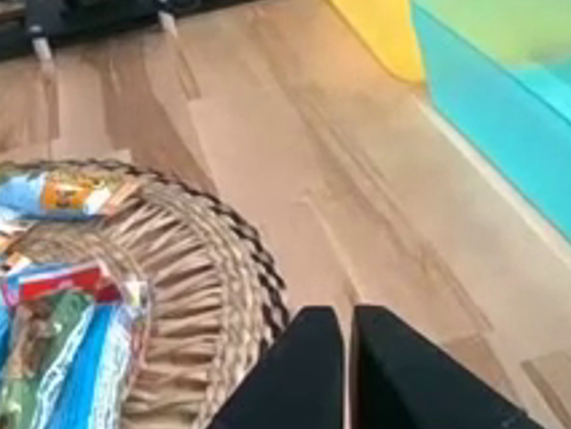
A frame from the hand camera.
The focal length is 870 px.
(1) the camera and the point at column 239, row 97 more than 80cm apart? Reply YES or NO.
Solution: NO
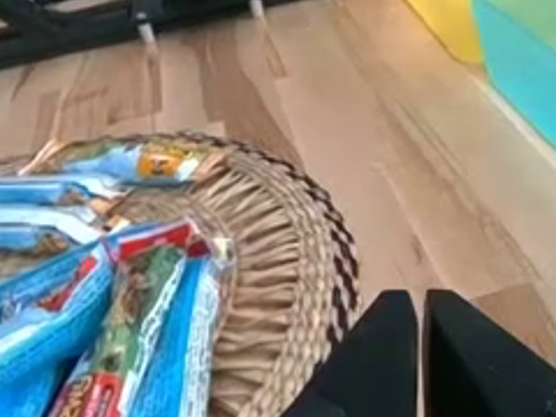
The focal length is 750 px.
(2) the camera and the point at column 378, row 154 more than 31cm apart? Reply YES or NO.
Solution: YES
